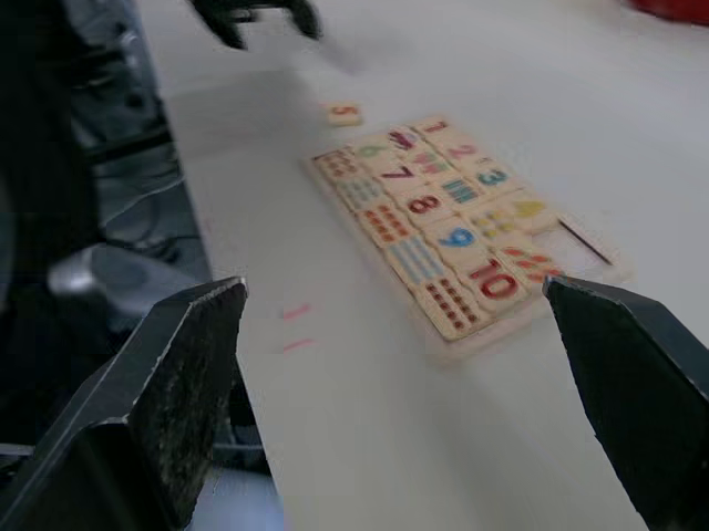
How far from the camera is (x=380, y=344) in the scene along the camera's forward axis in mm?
225

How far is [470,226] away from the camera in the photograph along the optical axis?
10.74 inches

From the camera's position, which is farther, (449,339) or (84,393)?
(449,339)

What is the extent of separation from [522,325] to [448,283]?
1.78 inches

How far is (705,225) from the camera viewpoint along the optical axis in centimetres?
26.5

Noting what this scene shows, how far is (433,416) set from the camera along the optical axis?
198mm

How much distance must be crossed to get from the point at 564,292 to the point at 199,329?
0.245 feet

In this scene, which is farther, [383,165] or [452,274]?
[383,165]

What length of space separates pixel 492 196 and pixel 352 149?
11.4 cm

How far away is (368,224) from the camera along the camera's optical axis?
281 millimetres

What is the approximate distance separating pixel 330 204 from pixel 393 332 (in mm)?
111

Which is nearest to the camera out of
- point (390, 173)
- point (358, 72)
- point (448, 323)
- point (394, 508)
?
point (394, 508)

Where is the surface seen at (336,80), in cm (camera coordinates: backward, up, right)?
(-42.1, 17.9, -1.8)

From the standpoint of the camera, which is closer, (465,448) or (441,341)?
(465,448)

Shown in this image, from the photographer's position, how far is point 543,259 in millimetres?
252

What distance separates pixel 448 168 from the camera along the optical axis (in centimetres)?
31.2

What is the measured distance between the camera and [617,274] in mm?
244

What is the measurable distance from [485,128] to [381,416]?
0.253 meters

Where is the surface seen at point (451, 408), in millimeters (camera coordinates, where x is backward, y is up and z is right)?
(-200, -68, 45)

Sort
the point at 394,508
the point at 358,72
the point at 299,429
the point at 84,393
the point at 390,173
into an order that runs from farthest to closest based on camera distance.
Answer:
the point at 358,72
the point at 390,173
the point at 299,429
the point at 394,508
the point at 84,393

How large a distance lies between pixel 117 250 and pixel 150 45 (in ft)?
0.841

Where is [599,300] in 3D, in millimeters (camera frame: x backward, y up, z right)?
(-80, -7, 46)

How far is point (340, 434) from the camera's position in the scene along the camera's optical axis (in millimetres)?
196
